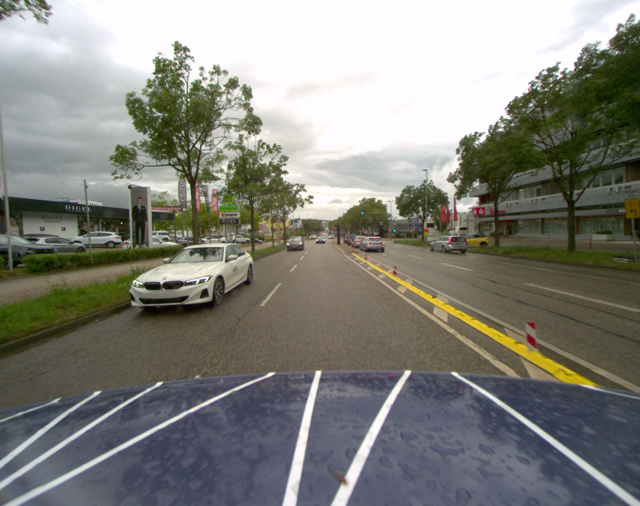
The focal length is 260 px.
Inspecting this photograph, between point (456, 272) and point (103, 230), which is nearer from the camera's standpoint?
point (456, 272)

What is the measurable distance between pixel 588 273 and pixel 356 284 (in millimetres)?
10854

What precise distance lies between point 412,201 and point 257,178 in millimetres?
25182

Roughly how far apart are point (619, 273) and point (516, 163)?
10.0 meters

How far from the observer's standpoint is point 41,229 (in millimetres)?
24698

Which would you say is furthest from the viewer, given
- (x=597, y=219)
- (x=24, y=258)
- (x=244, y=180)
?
(x=597, y=219)

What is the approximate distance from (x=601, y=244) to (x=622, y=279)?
20.0 metres

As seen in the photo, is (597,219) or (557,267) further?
(597,219)

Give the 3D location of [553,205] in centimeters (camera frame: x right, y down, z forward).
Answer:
(2901, -595, 3271)

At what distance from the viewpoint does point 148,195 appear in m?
18.8

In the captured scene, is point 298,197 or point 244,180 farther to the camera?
point 298,197

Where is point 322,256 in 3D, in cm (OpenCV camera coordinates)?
(20, 27, 2021)

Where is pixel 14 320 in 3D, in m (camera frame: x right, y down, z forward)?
(-5.66, 1.25, 4.96)

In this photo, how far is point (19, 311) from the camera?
567cm

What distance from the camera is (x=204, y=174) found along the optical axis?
1368 centimetres

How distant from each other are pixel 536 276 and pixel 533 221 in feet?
116

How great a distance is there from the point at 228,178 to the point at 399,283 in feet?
51.5

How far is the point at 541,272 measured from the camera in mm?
11820

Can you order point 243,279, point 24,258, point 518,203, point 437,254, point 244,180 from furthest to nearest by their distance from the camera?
1. point 518,203
2. point 437,254
3. point 244,180
4. point 24,258
5. point 243,279

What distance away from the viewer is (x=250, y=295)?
7.87 metres

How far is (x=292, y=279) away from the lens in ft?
34.1

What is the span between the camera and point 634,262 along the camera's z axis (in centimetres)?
1220

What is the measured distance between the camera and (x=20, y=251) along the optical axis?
441 inches
